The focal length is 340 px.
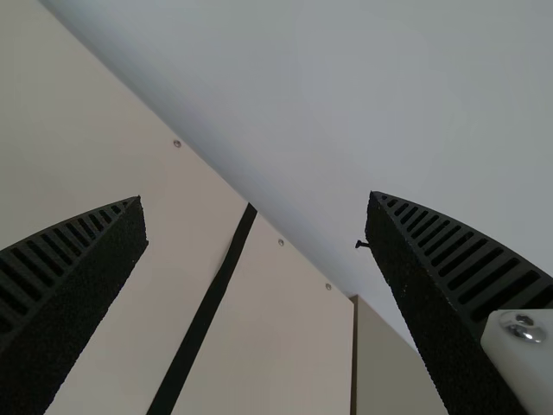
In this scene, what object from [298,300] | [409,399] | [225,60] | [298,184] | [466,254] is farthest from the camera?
[409,399]

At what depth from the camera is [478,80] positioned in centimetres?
48.6

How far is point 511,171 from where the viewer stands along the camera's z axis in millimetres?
549

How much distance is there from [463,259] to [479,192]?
584 mm

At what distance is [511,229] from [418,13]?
409mm

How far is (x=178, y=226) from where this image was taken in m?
0.481

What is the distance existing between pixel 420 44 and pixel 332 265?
1.457ft

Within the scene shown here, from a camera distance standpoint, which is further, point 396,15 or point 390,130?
point 390,130

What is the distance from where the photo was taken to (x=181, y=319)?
16.20 inches

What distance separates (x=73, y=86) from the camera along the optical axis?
1.537 ft

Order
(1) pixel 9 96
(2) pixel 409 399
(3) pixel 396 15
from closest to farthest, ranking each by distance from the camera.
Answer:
(1) pixel 9 96 < (3) pixel 396 15 < (2) pixel 409 399

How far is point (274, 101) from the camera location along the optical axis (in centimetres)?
56.1

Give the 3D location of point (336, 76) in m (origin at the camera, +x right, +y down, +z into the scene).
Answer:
(0.092, -0.201, 0.522)

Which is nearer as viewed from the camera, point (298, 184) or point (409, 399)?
point (298, 184)

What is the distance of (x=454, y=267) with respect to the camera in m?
0.082

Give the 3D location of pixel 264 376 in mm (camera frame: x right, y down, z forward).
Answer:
(-17, 229, 458)

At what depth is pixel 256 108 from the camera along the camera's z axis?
573 millimetres

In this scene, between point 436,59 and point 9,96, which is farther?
point 436,59

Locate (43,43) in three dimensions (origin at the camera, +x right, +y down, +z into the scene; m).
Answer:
(-0.324, -0.227, 0.466)

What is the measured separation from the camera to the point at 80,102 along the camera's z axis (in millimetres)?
463

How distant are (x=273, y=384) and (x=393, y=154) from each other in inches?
15.91

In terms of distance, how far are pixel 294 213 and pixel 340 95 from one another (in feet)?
0.793

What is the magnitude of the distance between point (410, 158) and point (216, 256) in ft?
1.174
